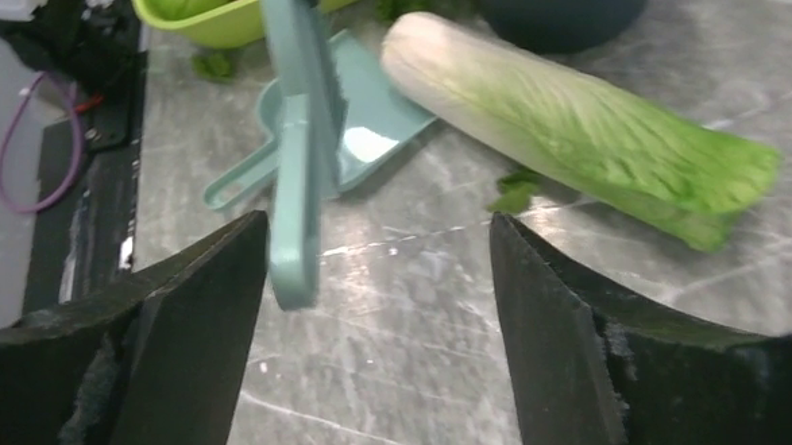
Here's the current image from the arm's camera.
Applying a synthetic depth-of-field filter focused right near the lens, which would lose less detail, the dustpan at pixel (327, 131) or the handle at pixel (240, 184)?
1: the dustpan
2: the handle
1

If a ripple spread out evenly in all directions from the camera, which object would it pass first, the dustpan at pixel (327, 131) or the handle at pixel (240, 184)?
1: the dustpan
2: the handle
1

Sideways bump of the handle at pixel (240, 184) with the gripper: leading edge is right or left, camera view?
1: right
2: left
2

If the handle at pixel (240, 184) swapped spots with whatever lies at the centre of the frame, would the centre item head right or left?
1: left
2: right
1

